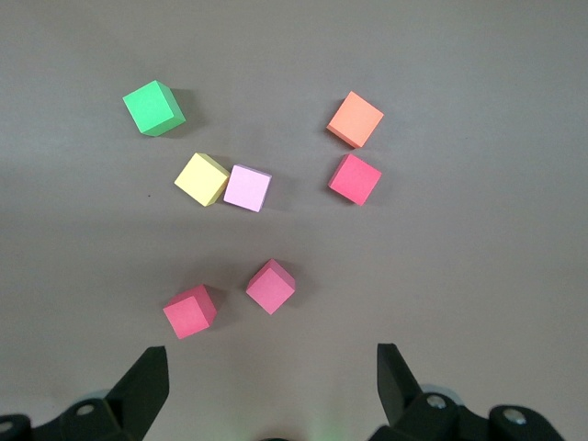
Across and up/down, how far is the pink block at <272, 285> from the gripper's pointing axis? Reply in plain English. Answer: To center the pink block at <272, 285> on the tool axis, the gripper moves 2.4 centimetres to the left and 9.3 centimetres down.
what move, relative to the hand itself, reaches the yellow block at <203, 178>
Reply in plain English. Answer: Move the gripper 13.1 centimetres to the left, 8.1 centimetres up and 41.0 centimetres forward.
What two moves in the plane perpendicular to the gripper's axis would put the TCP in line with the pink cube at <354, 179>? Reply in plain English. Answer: To center the pink cube at <354, 179> on the tool axis, the gripper moves 10.5 centimetres to the right and 8.0 centimetres up.
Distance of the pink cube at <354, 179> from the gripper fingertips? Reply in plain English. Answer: Approximately 42.5 centimetres.
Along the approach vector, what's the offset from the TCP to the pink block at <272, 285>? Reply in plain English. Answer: Close to 41.4 centimetres.
